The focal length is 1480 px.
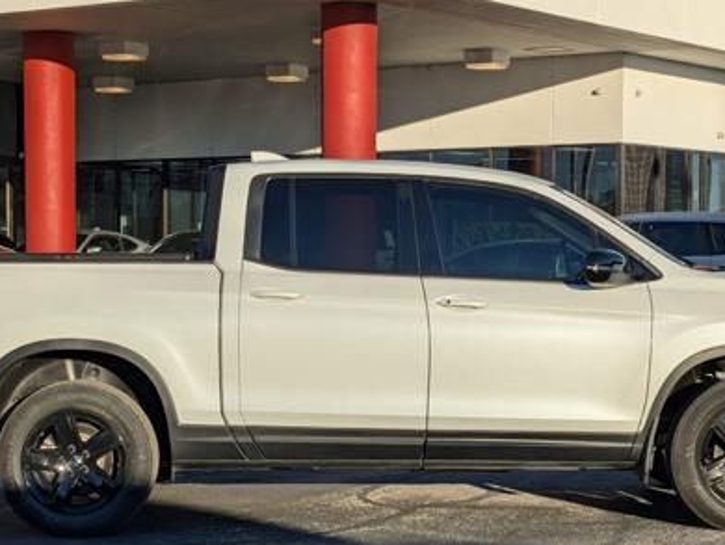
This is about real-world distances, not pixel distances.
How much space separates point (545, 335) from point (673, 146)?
19.4m

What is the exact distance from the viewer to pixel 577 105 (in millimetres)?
25832

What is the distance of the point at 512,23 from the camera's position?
22178 mm

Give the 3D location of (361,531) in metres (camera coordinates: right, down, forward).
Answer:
(-0.01, 1.42, 8.05)

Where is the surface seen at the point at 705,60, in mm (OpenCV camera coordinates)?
(6096, -3763, 26335)

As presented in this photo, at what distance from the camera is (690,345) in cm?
778

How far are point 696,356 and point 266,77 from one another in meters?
21.8

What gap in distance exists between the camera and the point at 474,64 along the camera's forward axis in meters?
25.4

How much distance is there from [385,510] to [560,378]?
1.56m

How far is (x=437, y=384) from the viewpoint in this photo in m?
7.65

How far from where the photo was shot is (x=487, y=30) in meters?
23.0

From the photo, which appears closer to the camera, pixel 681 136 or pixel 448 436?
pixel 448 436

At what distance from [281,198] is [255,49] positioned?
61.1 ft

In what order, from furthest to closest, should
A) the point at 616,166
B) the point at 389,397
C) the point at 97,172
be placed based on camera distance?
the point at 97,172 > the point at 616,166 > the point at 389,397

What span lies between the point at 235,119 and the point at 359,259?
76.5ft

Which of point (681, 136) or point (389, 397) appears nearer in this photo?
point (389, 397)

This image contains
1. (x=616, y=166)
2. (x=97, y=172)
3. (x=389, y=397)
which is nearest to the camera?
(x=389, y=397)

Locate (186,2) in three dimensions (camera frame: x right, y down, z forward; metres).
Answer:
(-2.44, -3.75, 20.69)

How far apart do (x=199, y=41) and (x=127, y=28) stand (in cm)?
199

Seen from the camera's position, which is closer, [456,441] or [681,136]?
[456,441]

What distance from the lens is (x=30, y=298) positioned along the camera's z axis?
307 inches

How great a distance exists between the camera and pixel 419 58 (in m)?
26.9

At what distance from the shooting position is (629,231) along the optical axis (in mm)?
7982
